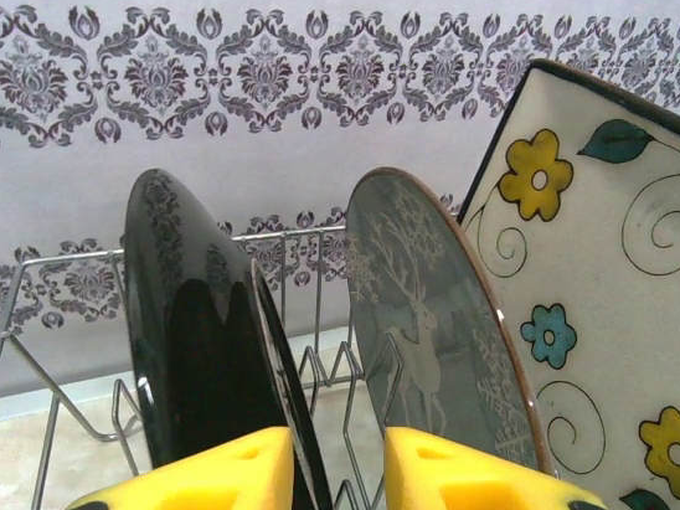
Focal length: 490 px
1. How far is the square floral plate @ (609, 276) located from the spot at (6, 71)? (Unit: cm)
30.9cm
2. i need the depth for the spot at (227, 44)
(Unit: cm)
26.7cm
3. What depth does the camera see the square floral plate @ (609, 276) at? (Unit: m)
0.233m
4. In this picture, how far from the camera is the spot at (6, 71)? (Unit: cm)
23.7cm
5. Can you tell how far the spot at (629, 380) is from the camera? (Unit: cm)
22.2cm
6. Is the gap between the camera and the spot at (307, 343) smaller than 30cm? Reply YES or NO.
NO
